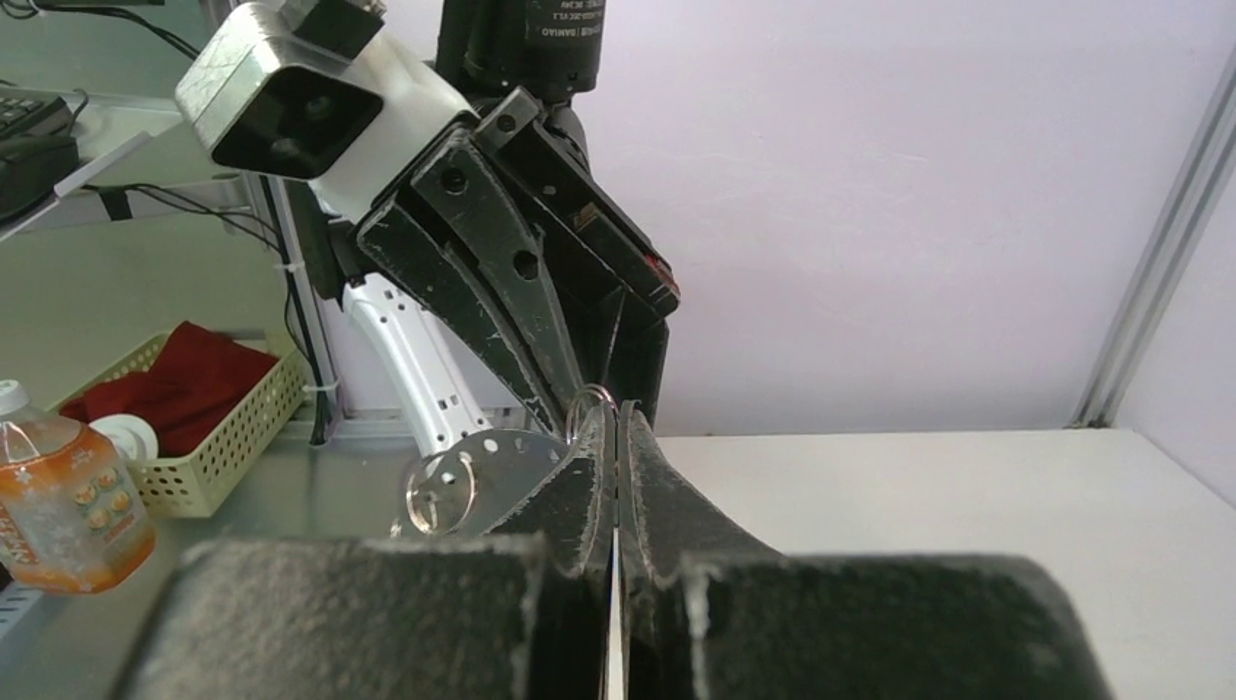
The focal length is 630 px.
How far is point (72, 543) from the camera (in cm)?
52.5
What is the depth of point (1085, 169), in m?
0.713
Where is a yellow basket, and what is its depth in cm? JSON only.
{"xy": [187, 484], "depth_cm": 61.8}
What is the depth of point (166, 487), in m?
0.618
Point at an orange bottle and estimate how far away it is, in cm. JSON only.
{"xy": [75, 524], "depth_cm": 52.2}
